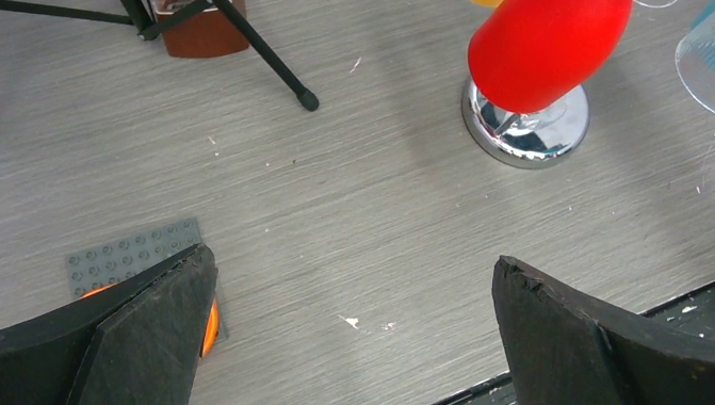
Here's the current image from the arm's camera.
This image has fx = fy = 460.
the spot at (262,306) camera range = 45.9 centimeters
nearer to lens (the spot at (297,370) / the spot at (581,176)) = the spot at (297,370)
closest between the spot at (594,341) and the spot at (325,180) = the spot at (594,341)
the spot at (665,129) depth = 54.2 centimeters
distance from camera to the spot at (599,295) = 48.0 centimeters
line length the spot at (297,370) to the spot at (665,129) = 50.4 centimeters
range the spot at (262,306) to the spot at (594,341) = 40.8 centimeters
